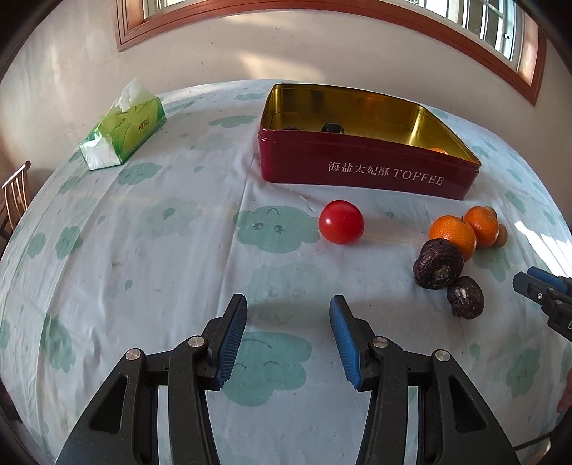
Q1. In the horizontal range covered by the green tissue pack near column 136, row 117 and the red tomato near column 340, row 221, is the red tomato near column 340, row 221 at the right or left end?
A1. Right

Q2. Which would a tape measure from the camera show a bigger reading for, the dark purple fruit near column 438, row 267 or the green tissue pack near column 136, row 117?
A2. The green tissue pack

Q3. Does the dark round fruit near column 336, row 128 sit sideways between the green tissue pack near column 136, row 117 and the image's right edge?
A3. Yes

Q4. If someone meant to list the dark purple fruit near column 438, row 267 and the dark round fruit near column 336, row 128 from left to right but mistakenly went right to left, which would they name first, the dark round fruit near column 336, row 128 or the dark purple fruit near column 438, row 267?
A4. The dark purple fruit

Q5. Pulled directly away from the camera, would the dark purple fruit near column 438, row 267 lead the way ahead of the green tissue pack near column 136, row 117?
A5. No

